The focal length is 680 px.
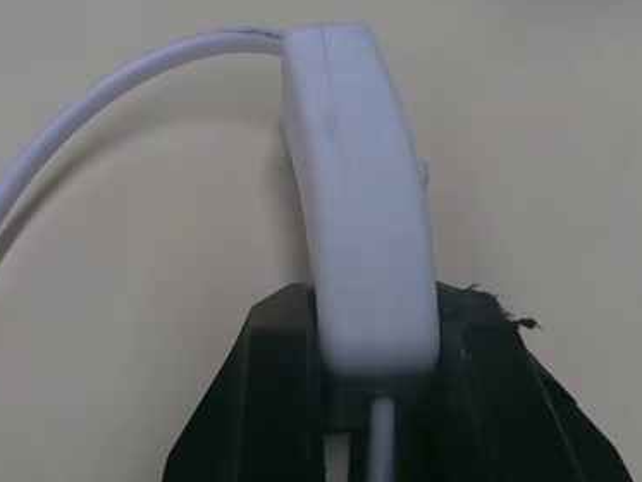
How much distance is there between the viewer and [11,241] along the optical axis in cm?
11.7

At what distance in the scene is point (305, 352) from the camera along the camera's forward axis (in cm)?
7.4

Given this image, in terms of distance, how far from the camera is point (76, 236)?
11.7 cm

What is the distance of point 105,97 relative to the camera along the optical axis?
0.422ft

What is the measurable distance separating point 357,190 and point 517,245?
0.042 metres

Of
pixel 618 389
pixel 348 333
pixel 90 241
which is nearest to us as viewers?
pixel 348 333

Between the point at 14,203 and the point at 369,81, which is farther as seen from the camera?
the point at 14,203

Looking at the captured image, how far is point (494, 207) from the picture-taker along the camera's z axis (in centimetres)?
11.8

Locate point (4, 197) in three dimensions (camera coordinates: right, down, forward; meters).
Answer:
(-0.056, -0.008, 0.118)

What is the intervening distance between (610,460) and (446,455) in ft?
0.053

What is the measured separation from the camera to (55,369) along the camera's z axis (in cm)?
10.3

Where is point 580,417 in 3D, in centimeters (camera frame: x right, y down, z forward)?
(2.6, 1.8, 6.8)

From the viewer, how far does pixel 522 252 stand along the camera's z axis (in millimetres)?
112

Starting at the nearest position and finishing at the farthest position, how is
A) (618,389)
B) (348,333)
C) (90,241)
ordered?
1. (348,333)
2. (618,389)
3. (90,241)

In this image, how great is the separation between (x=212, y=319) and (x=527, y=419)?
0.055 metres

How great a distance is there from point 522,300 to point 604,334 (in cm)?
1.3

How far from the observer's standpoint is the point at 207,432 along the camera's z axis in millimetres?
67

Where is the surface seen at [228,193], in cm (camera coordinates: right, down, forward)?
(-1.7, -0.9, 12.2)

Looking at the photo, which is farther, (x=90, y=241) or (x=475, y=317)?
(x=90, y=241)

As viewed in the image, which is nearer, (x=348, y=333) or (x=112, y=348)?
(x=348, y=333)

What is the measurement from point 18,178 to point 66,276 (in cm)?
2.2

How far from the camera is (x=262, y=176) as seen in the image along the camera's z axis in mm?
124
